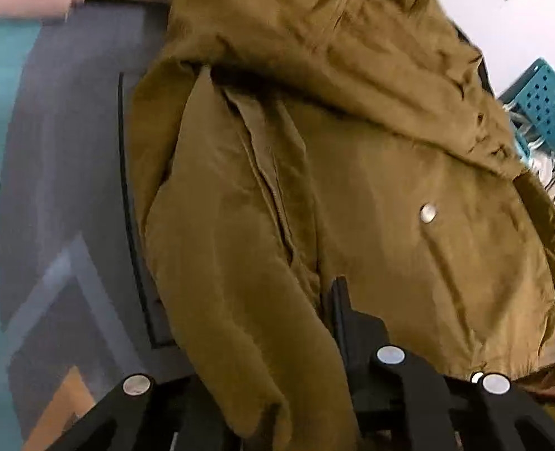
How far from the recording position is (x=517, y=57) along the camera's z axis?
71.0cm

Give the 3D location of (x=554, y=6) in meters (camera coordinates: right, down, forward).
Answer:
(0.691, -0.550, 0.520)

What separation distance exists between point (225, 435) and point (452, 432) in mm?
46

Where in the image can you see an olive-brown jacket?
(368, 177)

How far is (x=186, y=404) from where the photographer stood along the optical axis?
0.249ft

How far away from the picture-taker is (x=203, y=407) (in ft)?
0.23

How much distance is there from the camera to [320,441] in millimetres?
67

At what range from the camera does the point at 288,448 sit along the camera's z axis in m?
0.07

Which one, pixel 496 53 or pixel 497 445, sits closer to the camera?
pixel 497 445

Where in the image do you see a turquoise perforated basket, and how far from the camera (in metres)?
(548, 104), 0.729 metres

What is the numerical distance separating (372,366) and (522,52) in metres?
1.03

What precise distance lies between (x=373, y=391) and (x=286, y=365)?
0.074 feet

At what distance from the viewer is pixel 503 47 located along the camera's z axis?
2.195ft

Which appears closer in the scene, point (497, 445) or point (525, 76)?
point (497, 445)

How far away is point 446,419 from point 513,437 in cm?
1.6

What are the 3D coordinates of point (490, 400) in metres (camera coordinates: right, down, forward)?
(0.047, 0.042, 0.060)

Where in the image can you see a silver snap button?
(428,214)

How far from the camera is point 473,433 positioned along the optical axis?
6.1 centimetres

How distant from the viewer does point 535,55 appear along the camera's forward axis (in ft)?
2.31
